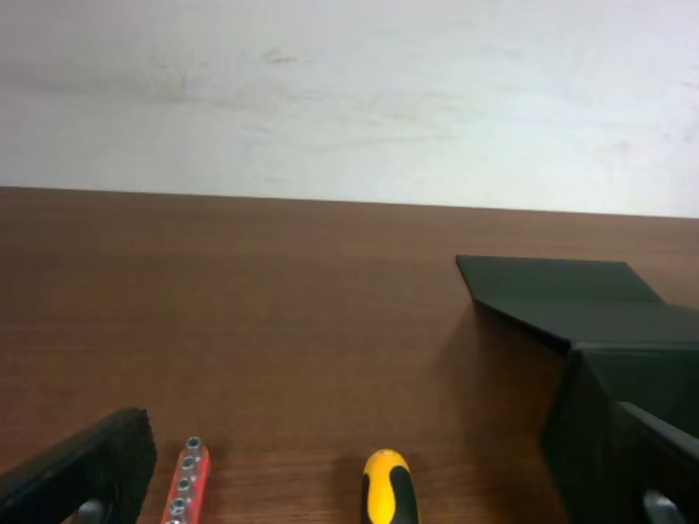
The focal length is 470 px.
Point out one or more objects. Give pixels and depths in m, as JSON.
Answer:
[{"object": "yellow-black screwdriver", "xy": [386, 489], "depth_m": 0.238}, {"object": "red bit holder", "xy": [185, 485], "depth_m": 0.252}]

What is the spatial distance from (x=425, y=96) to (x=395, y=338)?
325 mm

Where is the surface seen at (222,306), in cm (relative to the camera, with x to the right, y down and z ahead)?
(-11.0, 3.9, 41.8)

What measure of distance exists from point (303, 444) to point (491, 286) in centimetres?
26.1

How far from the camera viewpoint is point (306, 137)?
1.942 ft

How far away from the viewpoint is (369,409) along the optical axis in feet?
1.065

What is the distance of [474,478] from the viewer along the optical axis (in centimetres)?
28.1

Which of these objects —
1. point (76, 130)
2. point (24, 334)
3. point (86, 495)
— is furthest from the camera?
point (76, 130)

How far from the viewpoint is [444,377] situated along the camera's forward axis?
356mm

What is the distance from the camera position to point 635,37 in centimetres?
54.5

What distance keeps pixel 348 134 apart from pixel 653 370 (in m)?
0.432

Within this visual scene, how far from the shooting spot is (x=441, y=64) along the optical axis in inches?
21.79

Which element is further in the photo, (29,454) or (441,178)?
(441,178)

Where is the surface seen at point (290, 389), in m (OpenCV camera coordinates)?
(-0.041, 0.090, 0.338)

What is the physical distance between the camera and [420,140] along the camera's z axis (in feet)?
1.968

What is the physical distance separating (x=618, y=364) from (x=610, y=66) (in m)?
0.454

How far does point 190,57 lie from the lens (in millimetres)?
541

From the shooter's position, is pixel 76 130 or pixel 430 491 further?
pixel 76 130
